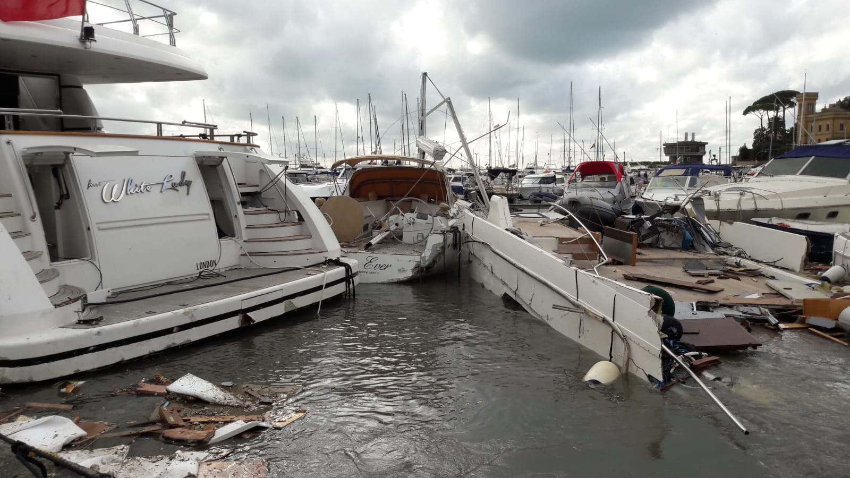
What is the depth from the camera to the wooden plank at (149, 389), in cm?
495.3
